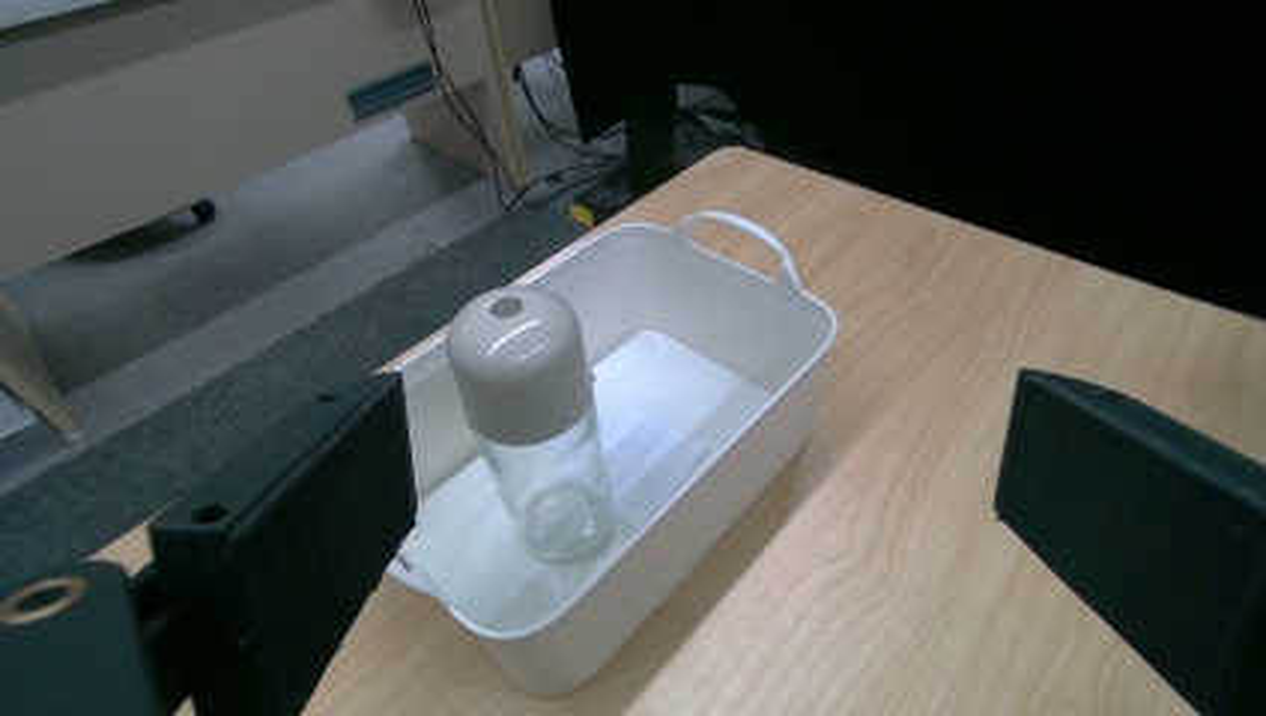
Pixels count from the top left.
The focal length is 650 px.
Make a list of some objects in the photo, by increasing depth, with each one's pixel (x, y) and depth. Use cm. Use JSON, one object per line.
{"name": "clear bottle with gray lid", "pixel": [521, 368], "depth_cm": 26.6}
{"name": "white plastic basket", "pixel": [706, 368], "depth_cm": 46.9}
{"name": "black monitor", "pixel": [1127, 141], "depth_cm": 83.4}
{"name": "white desk", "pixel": [117, 123], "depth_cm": 114.4}
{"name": "black cable", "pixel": [467, 117], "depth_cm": 169.5}
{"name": "black cable", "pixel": [697, 135], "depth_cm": 192.4}

